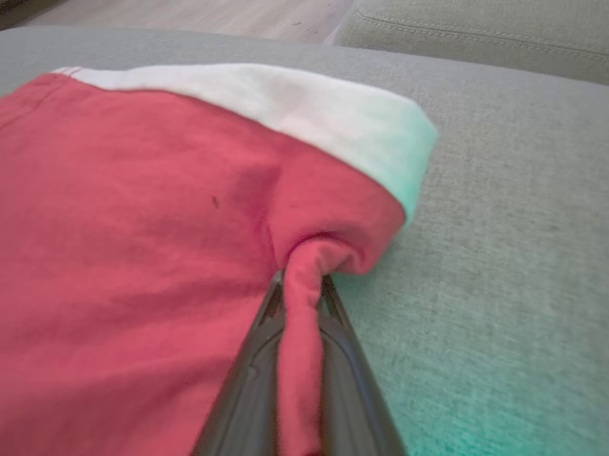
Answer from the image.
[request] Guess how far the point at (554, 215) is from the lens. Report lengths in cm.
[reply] 11.9 cm from the camera.
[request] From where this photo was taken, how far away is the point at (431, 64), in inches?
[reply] Looks like 8.5 in.
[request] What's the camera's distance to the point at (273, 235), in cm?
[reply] The camera is 10.3 cm from the point at (273, 235).
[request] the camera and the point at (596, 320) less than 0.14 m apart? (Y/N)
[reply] Y
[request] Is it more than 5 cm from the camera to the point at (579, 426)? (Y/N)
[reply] Y
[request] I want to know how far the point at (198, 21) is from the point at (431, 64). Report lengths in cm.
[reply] I'd say 140.1 cm.
